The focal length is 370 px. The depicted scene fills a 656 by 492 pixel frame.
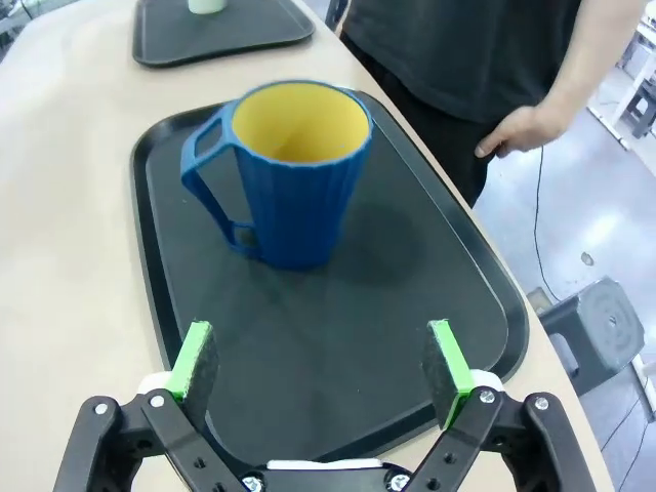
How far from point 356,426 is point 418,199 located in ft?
0.67

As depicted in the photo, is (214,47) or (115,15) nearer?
(214,47)

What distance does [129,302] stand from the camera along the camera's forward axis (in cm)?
25.0

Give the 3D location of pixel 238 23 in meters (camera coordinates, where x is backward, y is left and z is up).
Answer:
(-0.483, 0.141, 0.357)

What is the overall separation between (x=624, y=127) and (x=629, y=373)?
2.27 meters

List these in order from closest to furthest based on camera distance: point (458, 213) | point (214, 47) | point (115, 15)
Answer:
point (458, 213) < point (214, 47) < point (115, 15)

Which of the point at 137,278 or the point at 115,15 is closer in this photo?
the point at 137,278

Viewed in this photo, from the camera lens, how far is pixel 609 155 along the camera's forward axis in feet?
6.44

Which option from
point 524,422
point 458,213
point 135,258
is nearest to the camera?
point 524,422

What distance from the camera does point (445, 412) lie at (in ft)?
0.34

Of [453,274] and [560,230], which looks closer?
[453,274]

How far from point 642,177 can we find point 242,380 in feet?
9.55

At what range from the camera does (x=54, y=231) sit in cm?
27.2

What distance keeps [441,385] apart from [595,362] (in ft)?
3.22

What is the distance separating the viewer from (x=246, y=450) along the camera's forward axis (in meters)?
0.21

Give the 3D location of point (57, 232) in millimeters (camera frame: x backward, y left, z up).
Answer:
(-272, 246, 20)

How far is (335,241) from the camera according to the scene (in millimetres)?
270

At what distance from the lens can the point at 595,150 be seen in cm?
195.3

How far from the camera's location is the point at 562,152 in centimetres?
185.8

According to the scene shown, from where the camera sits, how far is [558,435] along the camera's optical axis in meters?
0.07

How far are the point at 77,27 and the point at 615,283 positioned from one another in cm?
150.2

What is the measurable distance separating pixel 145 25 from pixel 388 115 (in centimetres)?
44.5

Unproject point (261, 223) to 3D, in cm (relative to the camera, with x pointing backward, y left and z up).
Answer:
(-23.0, 4.2, 1.9)
